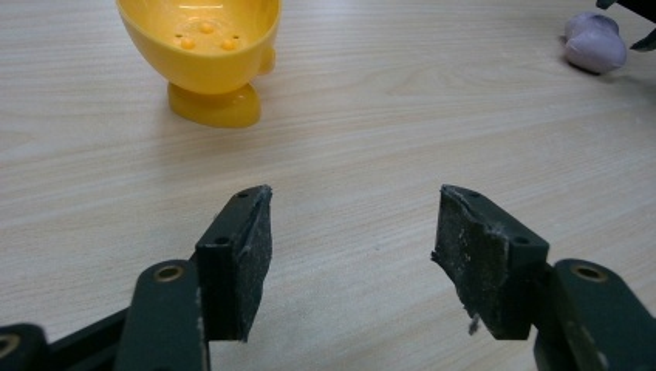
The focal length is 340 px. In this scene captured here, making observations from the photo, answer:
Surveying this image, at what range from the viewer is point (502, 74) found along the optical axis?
0.298 m

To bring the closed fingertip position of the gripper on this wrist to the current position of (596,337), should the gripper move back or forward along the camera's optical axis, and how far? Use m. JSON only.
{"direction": "back", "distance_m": 0.065}

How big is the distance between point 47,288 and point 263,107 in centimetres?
13.2

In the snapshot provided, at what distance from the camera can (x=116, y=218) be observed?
136 millimetres

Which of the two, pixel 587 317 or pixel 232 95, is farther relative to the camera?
pixel 232 95

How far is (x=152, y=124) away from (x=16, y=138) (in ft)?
0.183

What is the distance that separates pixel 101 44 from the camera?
20.8 cm

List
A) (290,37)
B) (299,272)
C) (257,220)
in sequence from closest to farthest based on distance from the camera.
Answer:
(257,220) → (299,272) → (290,37)

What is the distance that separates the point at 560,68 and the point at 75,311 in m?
0.426

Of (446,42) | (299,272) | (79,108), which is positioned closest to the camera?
(299,272)

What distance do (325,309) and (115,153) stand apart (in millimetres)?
120

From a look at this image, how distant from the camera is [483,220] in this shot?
0.079 metres

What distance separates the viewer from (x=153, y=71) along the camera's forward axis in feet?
0.658

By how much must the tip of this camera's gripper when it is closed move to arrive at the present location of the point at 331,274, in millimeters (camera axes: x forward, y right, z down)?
(26, -8, 29)

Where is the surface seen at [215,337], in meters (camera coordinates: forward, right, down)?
(0.071, -0.024, 0.032)

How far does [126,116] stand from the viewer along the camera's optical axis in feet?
0.568

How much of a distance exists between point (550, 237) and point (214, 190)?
17.6cm

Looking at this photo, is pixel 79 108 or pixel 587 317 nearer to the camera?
pixel 587 317

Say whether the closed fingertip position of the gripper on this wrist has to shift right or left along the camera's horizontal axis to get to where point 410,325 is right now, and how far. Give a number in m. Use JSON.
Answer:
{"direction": "right", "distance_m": 0.023}

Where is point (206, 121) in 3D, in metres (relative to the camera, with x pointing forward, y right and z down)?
(0.177, -0.064, -0.034)

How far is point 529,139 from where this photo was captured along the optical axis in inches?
9.39

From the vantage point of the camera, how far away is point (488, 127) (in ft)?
0.777

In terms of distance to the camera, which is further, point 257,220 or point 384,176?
point 384,176

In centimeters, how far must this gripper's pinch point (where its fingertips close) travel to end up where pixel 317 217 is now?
4.6

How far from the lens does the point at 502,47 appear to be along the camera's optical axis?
0.342 meters

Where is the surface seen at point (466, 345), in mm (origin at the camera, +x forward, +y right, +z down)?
(132, 55, 63)

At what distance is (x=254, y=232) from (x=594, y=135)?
0.296 metres
